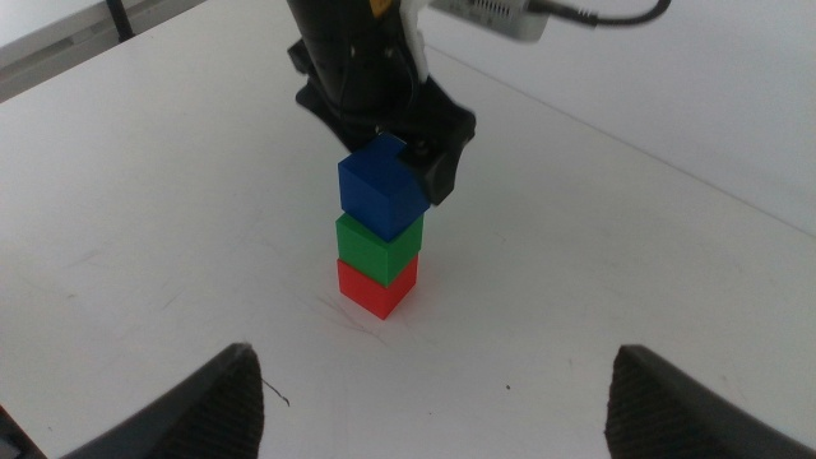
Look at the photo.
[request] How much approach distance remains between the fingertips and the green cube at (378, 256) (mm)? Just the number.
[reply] 312
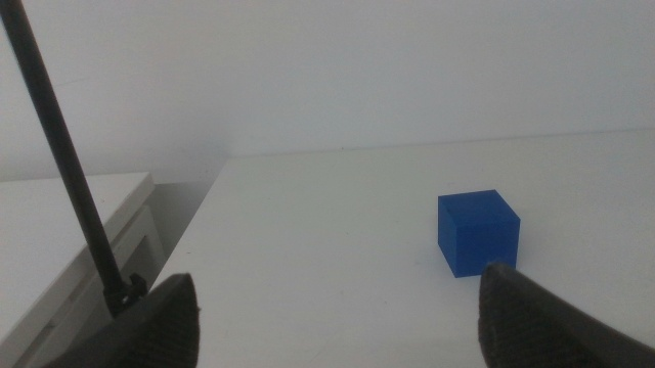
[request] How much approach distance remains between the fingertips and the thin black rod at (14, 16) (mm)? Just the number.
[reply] 286
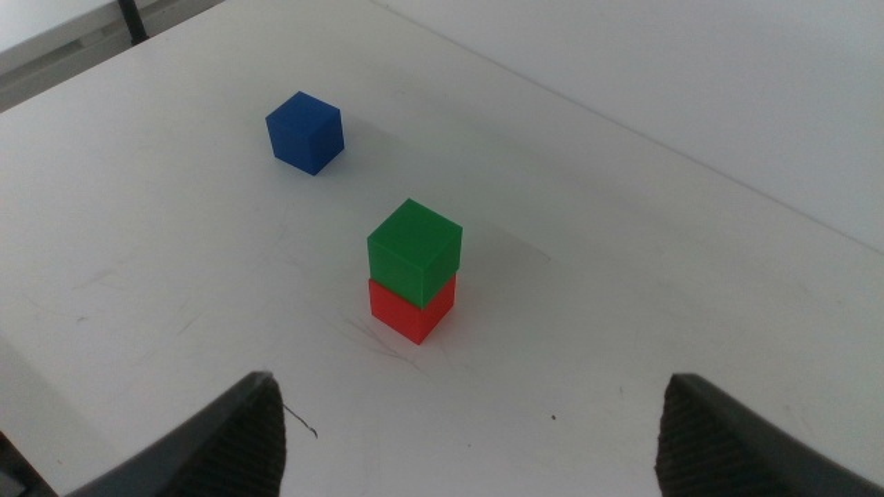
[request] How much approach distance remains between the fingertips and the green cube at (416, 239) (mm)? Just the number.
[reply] 321
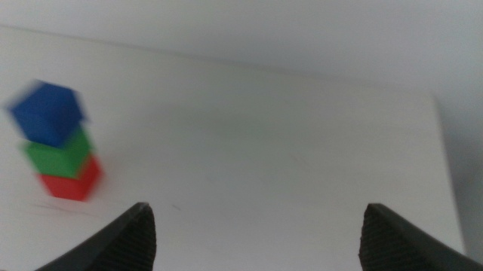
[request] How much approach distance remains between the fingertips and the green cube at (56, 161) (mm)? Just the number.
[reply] 254
